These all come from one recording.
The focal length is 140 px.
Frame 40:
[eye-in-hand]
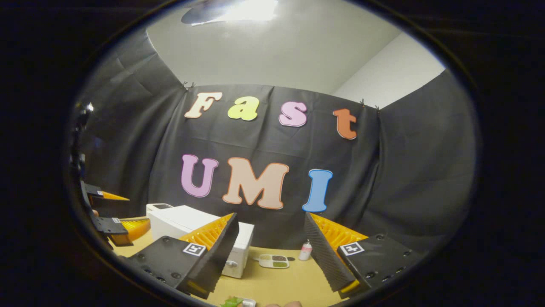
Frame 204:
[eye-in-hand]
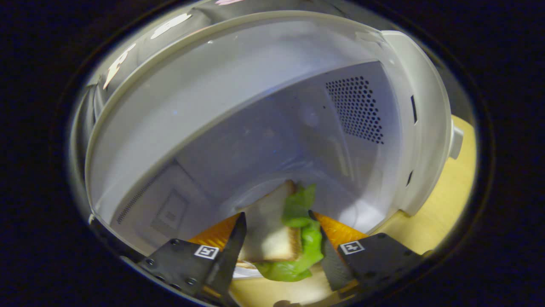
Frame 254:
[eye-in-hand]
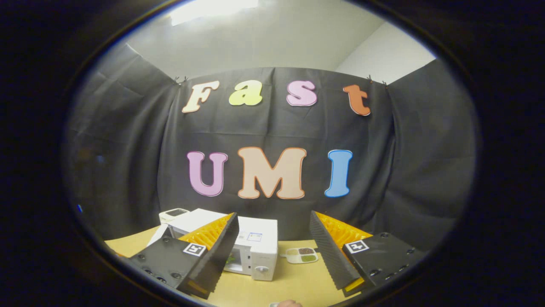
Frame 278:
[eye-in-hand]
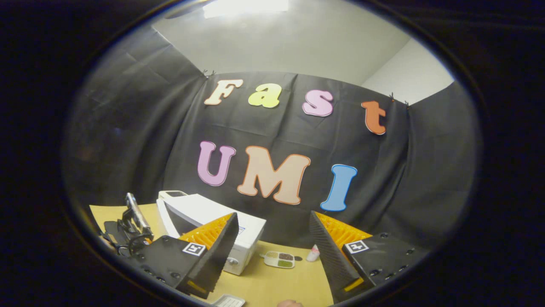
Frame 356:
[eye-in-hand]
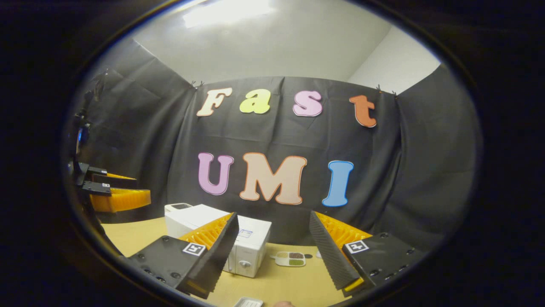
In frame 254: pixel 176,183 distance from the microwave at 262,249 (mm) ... 772
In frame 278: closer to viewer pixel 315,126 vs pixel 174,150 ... pixel 315,126
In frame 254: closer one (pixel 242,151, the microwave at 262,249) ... microwave at 262,249
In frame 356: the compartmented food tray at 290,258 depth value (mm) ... 524
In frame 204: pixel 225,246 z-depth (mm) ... 64
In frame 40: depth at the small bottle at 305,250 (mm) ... 553
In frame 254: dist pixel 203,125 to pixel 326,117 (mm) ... 767
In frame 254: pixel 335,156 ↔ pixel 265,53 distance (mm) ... 1738
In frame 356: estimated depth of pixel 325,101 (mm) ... 788
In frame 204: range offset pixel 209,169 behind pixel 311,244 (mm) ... 159
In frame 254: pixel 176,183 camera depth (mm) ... 746
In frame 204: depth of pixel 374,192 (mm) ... 115
